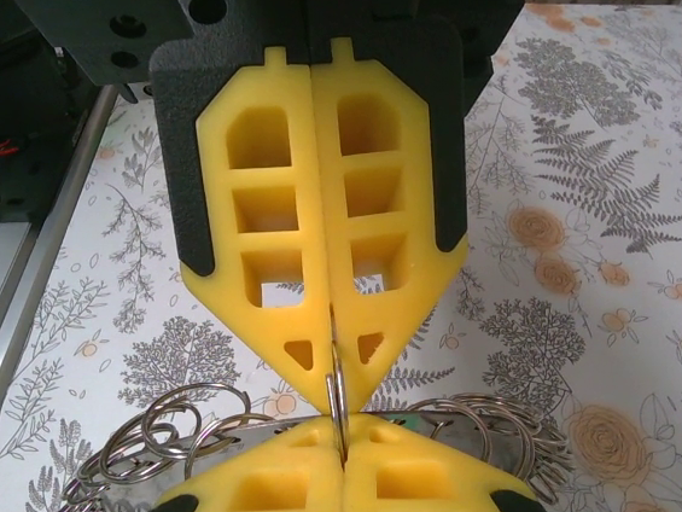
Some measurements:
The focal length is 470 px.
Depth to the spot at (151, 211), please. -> 32.5 centimeters
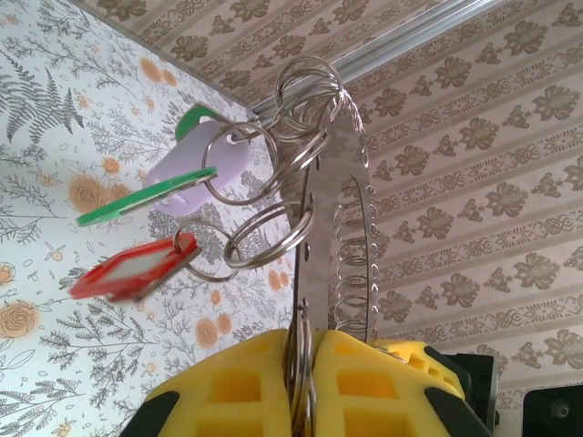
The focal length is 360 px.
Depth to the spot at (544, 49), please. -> 66.3 centimeters
